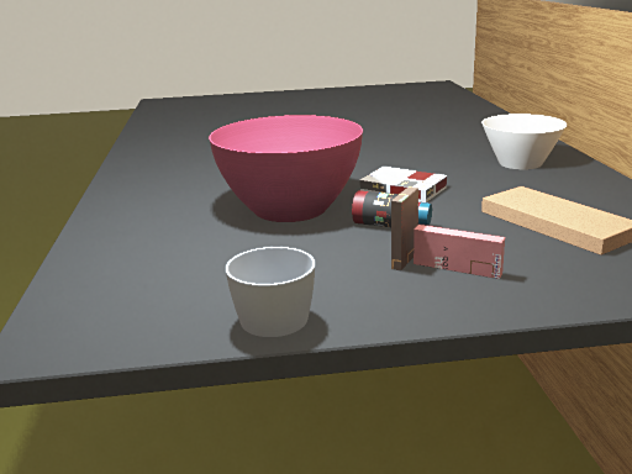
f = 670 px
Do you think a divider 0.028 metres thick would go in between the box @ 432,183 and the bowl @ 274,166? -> yes
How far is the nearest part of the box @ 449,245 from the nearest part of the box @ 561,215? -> approximately 0.133 metres
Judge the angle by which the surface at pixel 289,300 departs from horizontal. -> approximately 83°
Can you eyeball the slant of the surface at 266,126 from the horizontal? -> approximately 83°
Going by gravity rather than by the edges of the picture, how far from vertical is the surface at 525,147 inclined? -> approximately 25°
